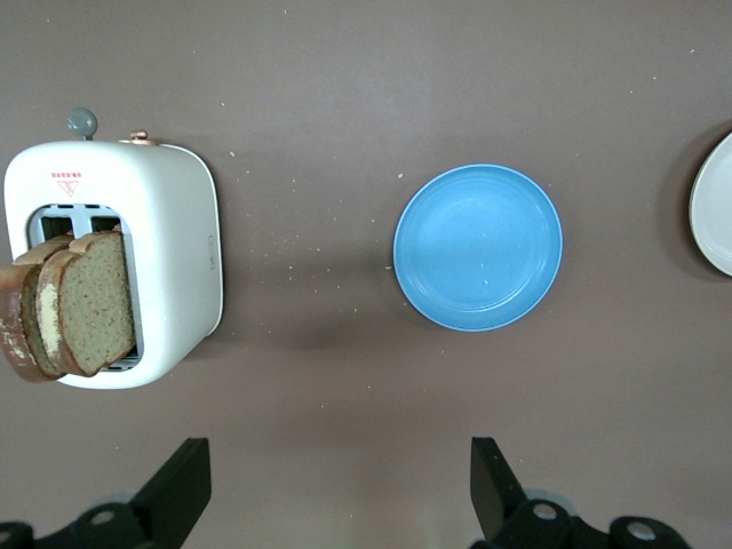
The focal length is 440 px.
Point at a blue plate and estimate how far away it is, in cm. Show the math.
Pixel: (478, 235)
Edge pixels: (394, 248), (562, 248)
Size in pixels = 562 - 394 = 168 px
True size ≈ 20.0 cm
Depth = focal length × true size / size in pixels = 440 × 20.0 / 168 = 52.4 cm
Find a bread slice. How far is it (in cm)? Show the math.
Pixel: (82, 302)
Edge pixels: (75, 241), (92, 374)
Size in pixels = √((92 - 75)² + (374 - 241)²) = 134 px
True size ≈ 10.7 cm
Depth = focal length × true size / size in pixels = 440 × 10.7 / 134 = 35.1 cm
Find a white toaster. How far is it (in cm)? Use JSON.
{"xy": [82, 188], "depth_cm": 36.2}
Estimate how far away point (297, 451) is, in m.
0.608
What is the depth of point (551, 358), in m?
0.579
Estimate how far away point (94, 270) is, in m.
0.349
